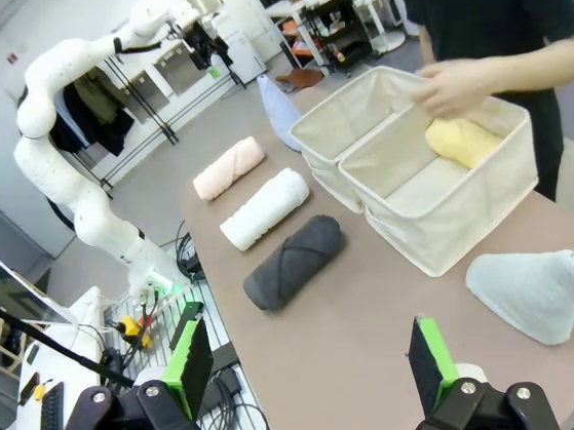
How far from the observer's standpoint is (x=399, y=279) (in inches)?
23.26

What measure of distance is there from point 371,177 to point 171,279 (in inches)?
28.78

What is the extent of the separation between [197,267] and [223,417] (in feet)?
1.638

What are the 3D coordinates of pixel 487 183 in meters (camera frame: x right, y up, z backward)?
(0.293, 0.049, -0.492)

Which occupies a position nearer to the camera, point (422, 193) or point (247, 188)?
point (422, 193)

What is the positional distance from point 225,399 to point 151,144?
4131mm

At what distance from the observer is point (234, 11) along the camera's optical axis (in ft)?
13.135

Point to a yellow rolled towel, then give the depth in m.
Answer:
(464, 141), 0.620 m

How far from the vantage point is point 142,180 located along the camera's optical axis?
4019 mm

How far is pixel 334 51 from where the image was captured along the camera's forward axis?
10.211 ft

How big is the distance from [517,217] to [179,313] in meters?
0.910

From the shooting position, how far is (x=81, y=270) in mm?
3499

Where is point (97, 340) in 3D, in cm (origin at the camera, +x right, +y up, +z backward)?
(-62.6, -40.4, -106.6)

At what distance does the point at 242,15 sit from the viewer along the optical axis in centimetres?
406.3

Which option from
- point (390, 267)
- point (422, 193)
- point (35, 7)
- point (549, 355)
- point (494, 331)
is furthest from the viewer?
point (35, 7)

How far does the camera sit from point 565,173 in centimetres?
145.7

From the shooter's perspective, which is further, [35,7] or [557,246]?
[35,7]

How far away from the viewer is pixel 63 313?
976 mm
